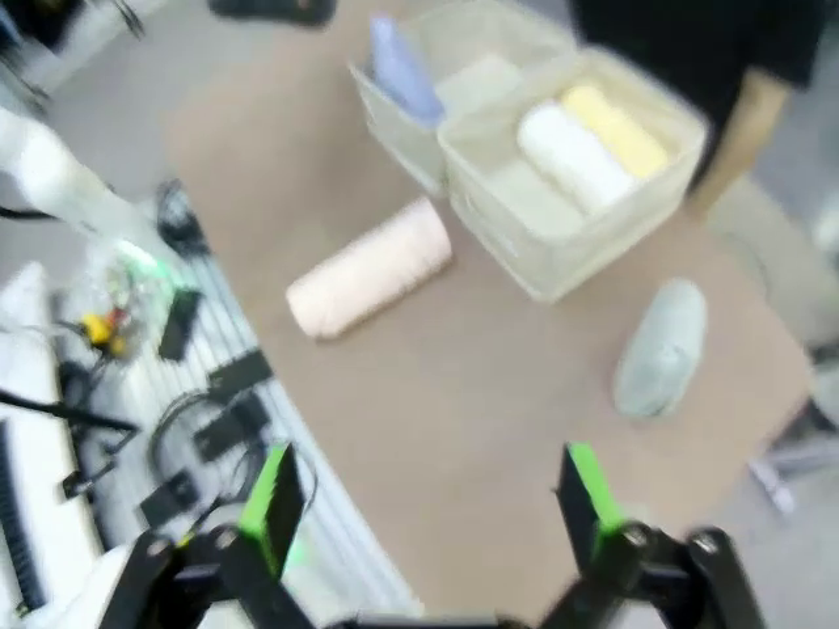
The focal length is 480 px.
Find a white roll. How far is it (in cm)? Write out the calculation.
Location: (383, 265)
Opposite edges: (296, 321), (443, 225)
Size in pixels = sqrt((443 - 296)^2 + (321 - 225)^2) = 176 px
Real size ≈ 21.2 cm
Depth = focal length * real size / size in pixels = 480 * 21.2 / 176 = 57.8 cm
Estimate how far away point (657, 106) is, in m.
0.525
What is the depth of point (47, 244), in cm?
215.6
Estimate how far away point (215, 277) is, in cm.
86.9
